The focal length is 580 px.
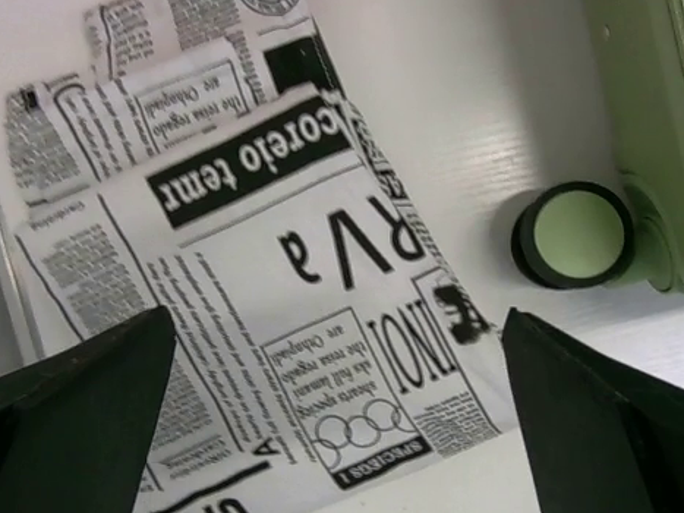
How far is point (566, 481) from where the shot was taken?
10.5 cm

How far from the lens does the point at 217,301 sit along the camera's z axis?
313 millimetres

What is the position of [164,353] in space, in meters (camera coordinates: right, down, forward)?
(-0.045, 0.025, 0.147)

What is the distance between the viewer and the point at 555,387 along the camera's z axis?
11.0cm

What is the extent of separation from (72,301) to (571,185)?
0.269 m

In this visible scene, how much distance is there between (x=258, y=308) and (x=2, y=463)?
23.3 centimetres

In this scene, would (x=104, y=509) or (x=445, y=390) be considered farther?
(x=445, y=390)

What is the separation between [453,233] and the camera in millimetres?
334

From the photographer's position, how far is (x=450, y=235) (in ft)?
1.097

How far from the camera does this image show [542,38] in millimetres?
321

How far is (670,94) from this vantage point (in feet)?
0.692

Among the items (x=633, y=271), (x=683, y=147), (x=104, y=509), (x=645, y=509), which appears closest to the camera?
(x=645, y=509)

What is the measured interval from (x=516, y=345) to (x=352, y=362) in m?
0.181

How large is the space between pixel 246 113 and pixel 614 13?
0.583ft

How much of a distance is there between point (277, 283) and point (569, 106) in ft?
0.634

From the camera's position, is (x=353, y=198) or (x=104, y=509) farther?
(x=353, y=198)

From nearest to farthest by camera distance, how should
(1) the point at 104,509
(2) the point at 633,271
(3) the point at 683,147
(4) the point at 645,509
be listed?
(4) the point at 645,509 → (1) the point at 104,509 → (3) the point at 683,147 → (2) the point at 633,271

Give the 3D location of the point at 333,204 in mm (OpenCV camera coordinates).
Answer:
(-4, -27, 304)

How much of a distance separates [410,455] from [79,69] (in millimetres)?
294

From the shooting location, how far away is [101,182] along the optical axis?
1.015 ft

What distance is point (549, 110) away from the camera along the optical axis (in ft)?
1.062

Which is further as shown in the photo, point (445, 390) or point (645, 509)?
point (445, 390)

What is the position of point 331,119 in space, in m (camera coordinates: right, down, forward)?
(-0.005, -0.069, 0.290)
